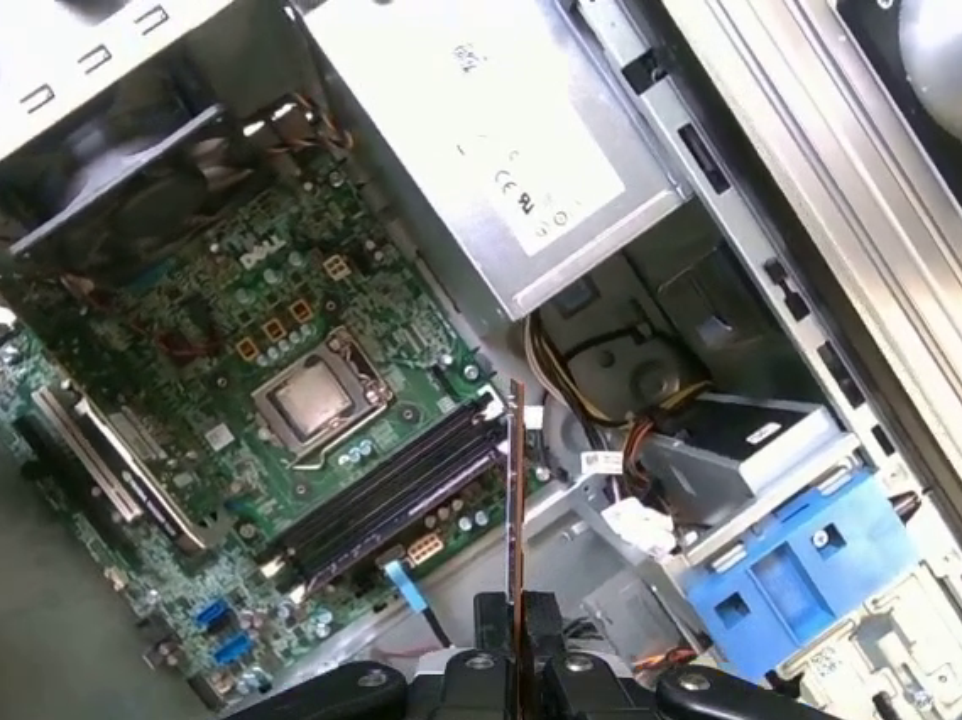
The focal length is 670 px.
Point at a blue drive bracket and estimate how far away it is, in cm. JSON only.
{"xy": [829, 550], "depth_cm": 24.6}
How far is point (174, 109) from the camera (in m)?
0.234
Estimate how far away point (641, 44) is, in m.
0.226
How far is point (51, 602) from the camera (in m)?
0.333
